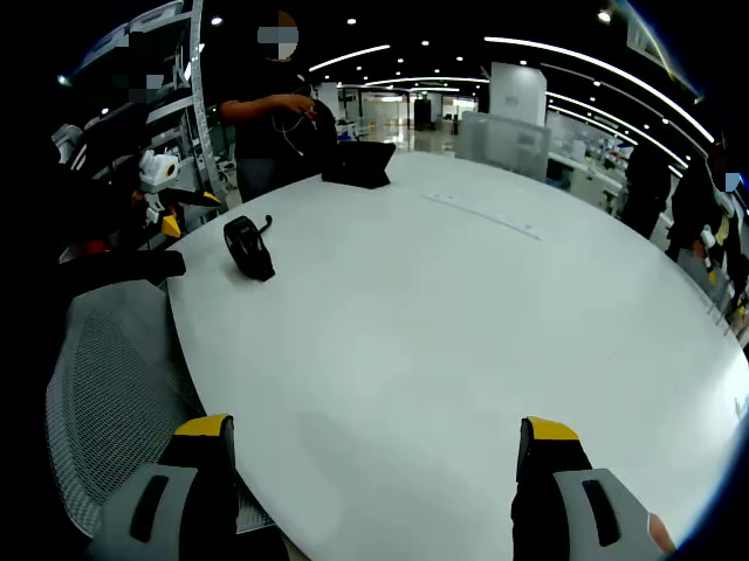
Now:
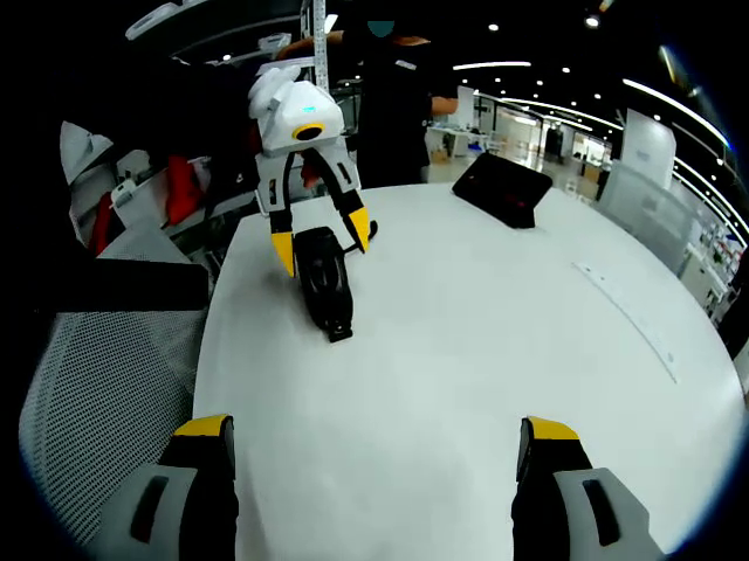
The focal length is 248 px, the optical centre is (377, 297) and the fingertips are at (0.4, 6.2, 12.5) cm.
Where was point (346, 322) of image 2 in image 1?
[268, 267]
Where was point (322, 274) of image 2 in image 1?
[248, 239]
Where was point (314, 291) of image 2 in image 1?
[244, 252]
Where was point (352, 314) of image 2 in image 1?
[271, 266]
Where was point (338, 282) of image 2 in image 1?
[258, 245]
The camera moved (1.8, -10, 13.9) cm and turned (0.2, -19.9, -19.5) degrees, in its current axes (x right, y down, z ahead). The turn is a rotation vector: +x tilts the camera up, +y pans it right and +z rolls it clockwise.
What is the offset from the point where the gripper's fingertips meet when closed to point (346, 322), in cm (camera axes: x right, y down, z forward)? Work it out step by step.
In image 1: (268, 267)
Lens distortion: too large to triangulate
Depth by eye ≈ 24.1 cm
Right of the camera = (x - centre x) * depth / focal length = (346 - 377) * 24.1 / 248 = -3.0 cm
Down from the camera = (y - centre y) * depth / focal length = (322 - 297) * 24.1 / 248 = 2.4 cm
From the fingertips = (right, down, depth) - fingertips = (-3.0, 2.4, 24.1) - (0.4, 6.2, 12.5) = (-3.4, -3.8, 11.6) cm
Between the fingers? no
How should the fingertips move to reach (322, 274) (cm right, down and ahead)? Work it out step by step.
In image 1: (248, 239)
Lens distortion: too large to triangulate
Depth by eye ≈ 23.0 cm
Right of the camera = (x - centre x) * depth / focal length = (322 - 377) * 23.0 / 248 = -5.1 cm
Down from the camera = (y - centre y) * depth / focal length = (274 - 297) * 23.0 / 248 = -2.1 cm
From the fingertips = (right, down, depth) - fingertips = (-5.1, -2.1, 23.0) - (0.4, 6.2, 12.5) = (-5.5, -8.3, 10.5) cm
Between the fingers? no
